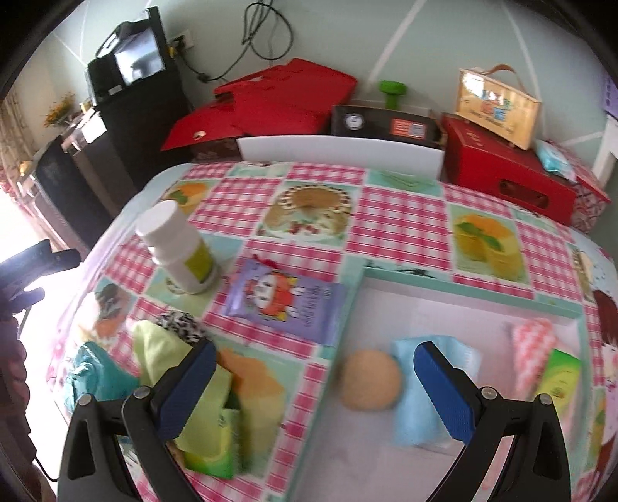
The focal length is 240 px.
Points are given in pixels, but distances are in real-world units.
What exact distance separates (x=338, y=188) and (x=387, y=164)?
127mm

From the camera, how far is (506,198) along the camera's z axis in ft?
1.123

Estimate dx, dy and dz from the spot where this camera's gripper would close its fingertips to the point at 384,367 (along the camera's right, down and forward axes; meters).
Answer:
(0.053, 0.037, 0.037)

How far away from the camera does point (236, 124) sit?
42.4cm

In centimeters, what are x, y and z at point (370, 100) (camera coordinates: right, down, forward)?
(16.4, -48.9, 53.2)

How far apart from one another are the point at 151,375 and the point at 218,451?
8.4 cm

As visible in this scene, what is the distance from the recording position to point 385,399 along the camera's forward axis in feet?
0.505

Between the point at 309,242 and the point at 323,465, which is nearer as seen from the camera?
the point at 323,465

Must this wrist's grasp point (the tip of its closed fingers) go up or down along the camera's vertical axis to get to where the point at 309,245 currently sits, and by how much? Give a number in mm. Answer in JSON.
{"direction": "up", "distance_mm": 67}

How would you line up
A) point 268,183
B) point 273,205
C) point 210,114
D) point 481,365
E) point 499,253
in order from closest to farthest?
point 481,365 < point 499,253 < point 273,205 < point 268,183 < point 210,114

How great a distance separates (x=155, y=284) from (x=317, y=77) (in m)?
0.560

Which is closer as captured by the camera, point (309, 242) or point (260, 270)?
point (260, 270)

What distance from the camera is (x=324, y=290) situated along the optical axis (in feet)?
0.732

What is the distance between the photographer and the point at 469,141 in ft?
1.115

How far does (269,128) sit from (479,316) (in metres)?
0.473

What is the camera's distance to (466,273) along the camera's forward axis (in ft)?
0.744

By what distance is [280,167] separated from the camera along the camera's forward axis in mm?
377

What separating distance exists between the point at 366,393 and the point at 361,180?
0.950 ft

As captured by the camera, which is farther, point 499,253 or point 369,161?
point 369,161

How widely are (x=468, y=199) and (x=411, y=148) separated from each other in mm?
131

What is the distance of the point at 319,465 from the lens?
0.462 feet

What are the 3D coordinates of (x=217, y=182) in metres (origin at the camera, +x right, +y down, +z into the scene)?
(-0.173, -0.162, 0.383)

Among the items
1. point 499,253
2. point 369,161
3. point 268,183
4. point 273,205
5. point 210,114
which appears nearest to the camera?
point 499,253

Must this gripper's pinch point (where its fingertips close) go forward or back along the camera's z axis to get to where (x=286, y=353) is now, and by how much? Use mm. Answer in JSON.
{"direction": "forward", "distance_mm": 75}

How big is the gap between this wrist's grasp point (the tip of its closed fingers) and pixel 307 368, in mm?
81

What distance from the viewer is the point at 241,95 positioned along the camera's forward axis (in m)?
0.360

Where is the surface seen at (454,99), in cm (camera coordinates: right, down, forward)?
(38.4, -47.0, 42.9)
